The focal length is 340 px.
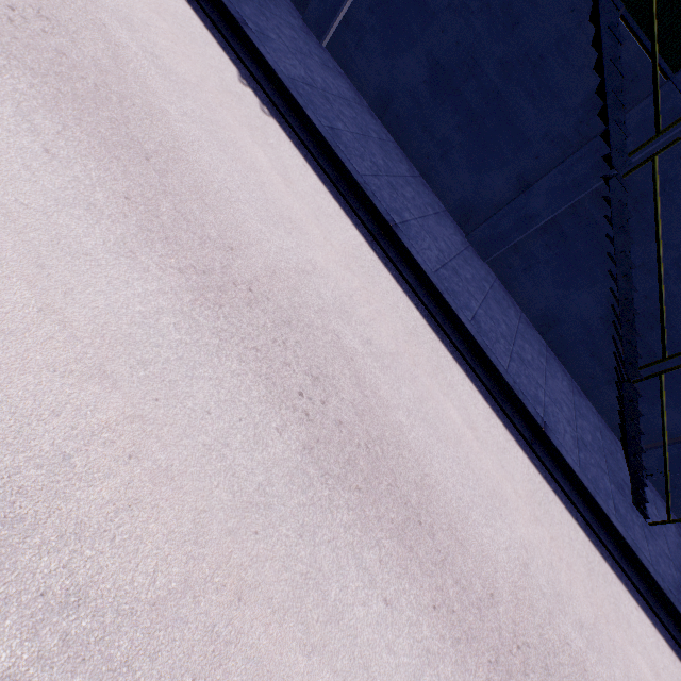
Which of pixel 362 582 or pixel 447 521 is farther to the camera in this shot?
pixel 447 521

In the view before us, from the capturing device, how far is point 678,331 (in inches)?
338

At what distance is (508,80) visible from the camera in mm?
8391

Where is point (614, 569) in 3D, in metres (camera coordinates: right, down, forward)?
(5.12, 4.29, 6.37)

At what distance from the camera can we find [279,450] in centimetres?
308

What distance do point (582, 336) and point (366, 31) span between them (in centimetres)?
1048

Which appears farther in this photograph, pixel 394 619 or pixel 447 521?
pixel 447 521

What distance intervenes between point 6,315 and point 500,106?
419 inches

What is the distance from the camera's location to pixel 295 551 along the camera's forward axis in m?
2.73

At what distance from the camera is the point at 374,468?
3.71 meters

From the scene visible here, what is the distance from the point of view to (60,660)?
1.72 meters

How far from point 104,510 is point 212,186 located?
364cm

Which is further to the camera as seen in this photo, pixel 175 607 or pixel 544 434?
pixel 544 434

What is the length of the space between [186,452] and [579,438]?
8663 mm

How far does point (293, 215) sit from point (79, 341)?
3.45 meters

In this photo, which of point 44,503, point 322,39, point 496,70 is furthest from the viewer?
point 322,39

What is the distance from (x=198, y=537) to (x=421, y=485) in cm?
263

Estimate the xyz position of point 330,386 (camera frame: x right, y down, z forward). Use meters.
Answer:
(-0.12, 0.53, 3.88)

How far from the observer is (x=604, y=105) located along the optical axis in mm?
6770

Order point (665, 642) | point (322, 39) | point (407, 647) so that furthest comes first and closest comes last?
point (322, 39) → point (665, 642) → point (407, 647)

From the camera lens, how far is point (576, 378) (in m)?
10.1

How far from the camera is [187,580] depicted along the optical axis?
2.21 metres

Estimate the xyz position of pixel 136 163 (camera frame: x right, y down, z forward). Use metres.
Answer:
(-2.17, -1.88, 3.62)
